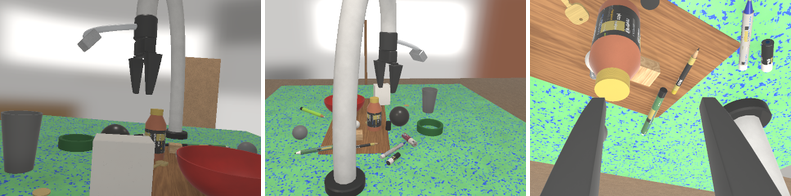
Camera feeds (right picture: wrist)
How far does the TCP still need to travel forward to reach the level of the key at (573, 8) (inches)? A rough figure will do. 6 in
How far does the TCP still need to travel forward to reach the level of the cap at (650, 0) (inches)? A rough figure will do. 5 in
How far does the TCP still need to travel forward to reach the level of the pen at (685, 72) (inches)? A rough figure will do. 5 in
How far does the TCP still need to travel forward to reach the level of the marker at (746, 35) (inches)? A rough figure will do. 5 in
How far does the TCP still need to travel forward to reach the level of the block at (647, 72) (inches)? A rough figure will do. 5 in
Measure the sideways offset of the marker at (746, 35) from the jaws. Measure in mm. 120 mm to the right
